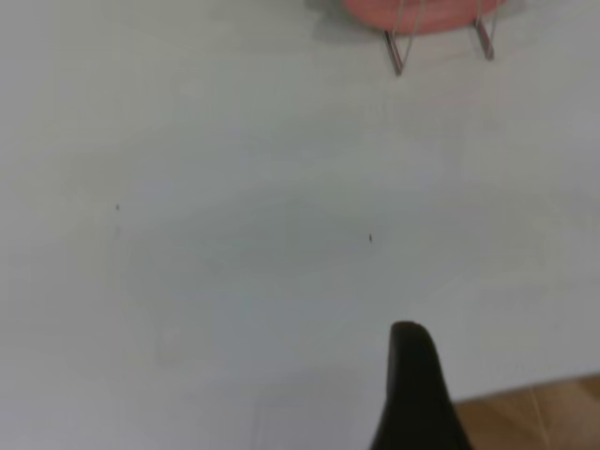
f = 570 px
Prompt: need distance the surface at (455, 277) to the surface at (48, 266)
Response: Around 0.333 metres.

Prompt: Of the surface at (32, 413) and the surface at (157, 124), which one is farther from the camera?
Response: The surface at (157, 124) is the more distant one.

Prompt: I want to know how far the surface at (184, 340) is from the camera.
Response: The depth is 0.451 metres.

